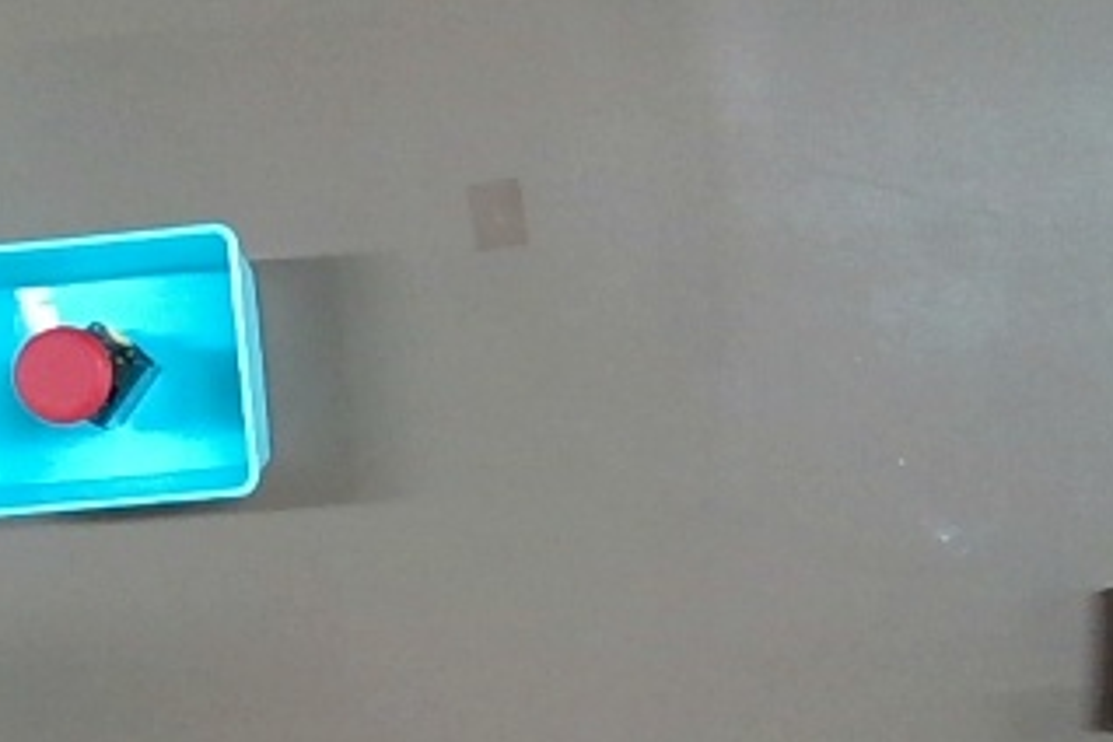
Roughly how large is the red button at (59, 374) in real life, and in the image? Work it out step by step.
Actual size ≈ 3.8 cm
Edges: (15, 374), (113, 374)
Apparent size = 113 − 15 = 98 px
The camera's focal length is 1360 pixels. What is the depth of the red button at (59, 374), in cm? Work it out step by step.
Distance from the camera = focal length × actual size ÷ apparent size = 1360 × 3.8 ÷ 98 = 52.7 cm
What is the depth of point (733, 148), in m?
0.599
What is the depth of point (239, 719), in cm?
61.3
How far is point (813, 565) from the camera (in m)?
0.606
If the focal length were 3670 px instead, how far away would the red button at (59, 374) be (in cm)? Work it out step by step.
Distance from the camera = focal length × actual size ÷ apparent size = 3670 × 3.8 ÷ 98 = 142.3 cm
